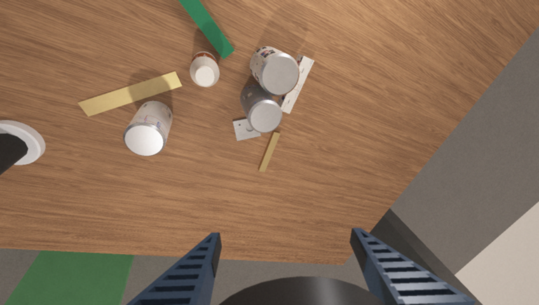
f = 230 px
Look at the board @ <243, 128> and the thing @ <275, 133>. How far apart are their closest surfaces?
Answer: 2.7 centimeters.
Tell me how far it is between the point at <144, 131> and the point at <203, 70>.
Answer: 14.2 centimeters.
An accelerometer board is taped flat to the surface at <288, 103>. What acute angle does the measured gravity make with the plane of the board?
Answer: 90°.
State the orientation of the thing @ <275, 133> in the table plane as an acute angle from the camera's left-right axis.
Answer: 70°.
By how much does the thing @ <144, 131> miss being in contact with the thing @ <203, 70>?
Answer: 9.2 centimeters.
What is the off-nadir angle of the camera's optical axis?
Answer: 34°.
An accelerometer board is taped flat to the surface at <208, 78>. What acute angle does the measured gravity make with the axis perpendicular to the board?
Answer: 0°.
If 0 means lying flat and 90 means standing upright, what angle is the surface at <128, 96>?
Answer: 0°.
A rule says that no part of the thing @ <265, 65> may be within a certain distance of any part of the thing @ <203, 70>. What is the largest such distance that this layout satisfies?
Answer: 6.7 centimeters.
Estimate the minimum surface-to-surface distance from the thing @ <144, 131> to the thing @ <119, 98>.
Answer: 0.8 centimeters.
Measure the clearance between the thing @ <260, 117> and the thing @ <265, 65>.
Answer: 0.7 centimeters.
